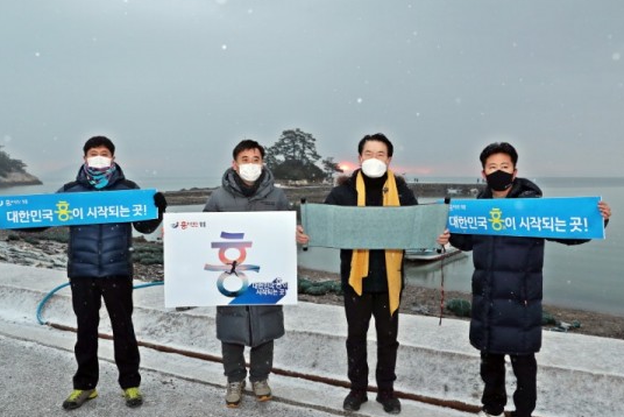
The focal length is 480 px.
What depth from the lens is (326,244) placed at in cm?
375

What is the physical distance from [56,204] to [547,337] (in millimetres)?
4453

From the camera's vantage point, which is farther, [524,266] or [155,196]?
[155,196]

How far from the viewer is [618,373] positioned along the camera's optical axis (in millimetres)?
3482

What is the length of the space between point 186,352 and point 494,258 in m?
3.20

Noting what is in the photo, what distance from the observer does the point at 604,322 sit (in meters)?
16.3

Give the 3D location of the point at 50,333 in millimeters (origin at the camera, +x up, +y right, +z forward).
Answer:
(-1498, -3127, 5721)

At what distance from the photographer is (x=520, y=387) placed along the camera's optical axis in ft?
10.7

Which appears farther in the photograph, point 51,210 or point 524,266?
point 51,210

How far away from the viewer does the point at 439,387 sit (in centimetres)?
388

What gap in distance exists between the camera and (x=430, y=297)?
675 inches

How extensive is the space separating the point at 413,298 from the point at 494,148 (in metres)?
14.1

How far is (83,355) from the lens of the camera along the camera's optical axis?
13.2ft

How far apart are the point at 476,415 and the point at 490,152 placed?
188cm

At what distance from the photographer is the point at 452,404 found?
12.2 feet

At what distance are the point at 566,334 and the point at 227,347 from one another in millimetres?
3063

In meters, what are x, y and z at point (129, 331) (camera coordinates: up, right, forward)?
(-1.05, -1.56, 4.09)

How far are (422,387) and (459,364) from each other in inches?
14.2

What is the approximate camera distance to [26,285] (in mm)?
6907

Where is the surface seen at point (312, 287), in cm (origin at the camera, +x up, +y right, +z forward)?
(-208, 1, 1269)
